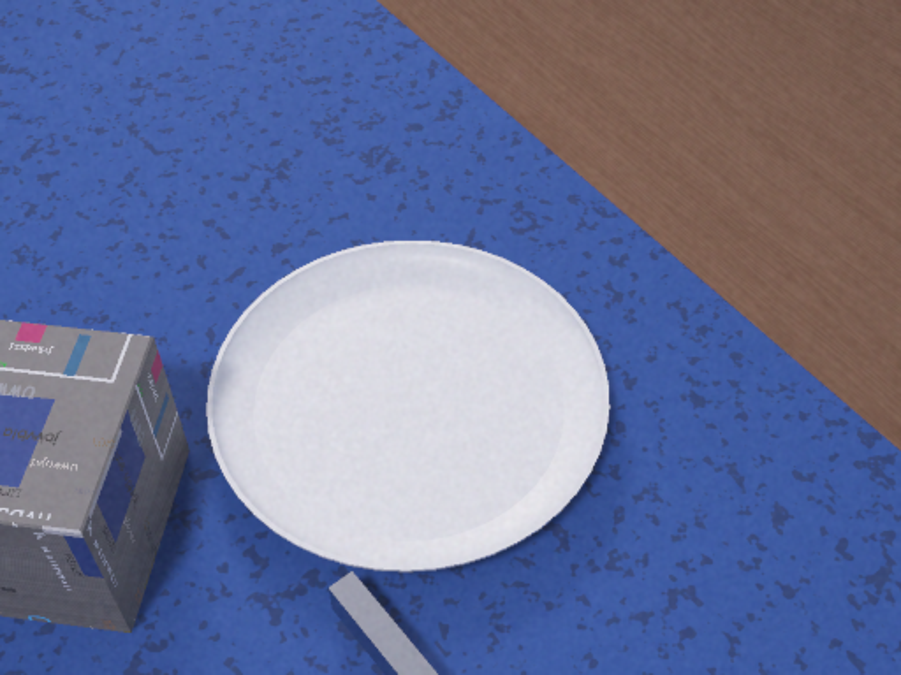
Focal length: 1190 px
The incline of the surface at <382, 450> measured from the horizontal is 0 degrees.
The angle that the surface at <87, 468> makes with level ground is 0 degrees.
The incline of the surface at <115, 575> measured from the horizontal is 90 degrees.
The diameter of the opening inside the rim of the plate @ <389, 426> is 0.16 metres.
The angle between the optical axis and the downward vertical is 38 degrees.
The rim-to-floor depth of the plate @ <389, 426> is 0.01 metres.
